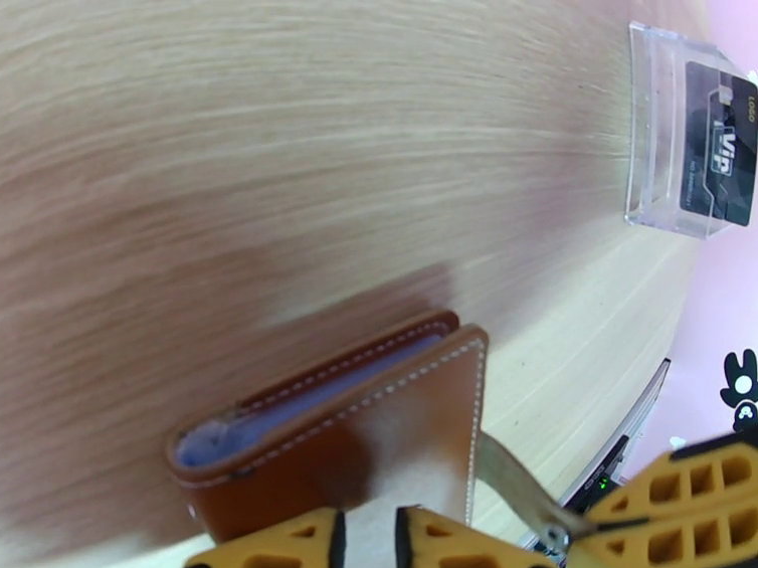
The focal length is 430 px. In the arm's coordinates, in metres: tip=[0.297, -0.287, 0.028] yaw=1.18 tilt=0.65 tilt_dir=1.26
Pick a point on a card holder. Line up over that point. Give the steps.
Card holder: at (364, 433)
Spot straight below the gripper: (356, 507)
Error right in the picture ≈ 0.002 m
Error up in the picture ≈ 0.022 m
Picture right, in the arm's axes = (cos(yaw), sin(yaw)) = (cos(1.18), sin(1.18)) = (0.381, 0.925)
Picture up, in the arm's axes = (-sin(yaw), cos(yaw)) = (-0.925, 0.381)
Move = error right * picture right + error up * picture up = 0.002 * (0.381, 0.925) + 0.022 * (-0.925, 0.381) = (-0.020, 0.010) m
Target = tip + move = (0.297, -0.287) + (-0.020, 0.010) = (0.277, -0.277) m
Distance to move = sqrt((-0.020)^2 + 0.010^2) = 0.022 m
Lined up already (within 0.02 m)? 0.022 >= 0.02, so no
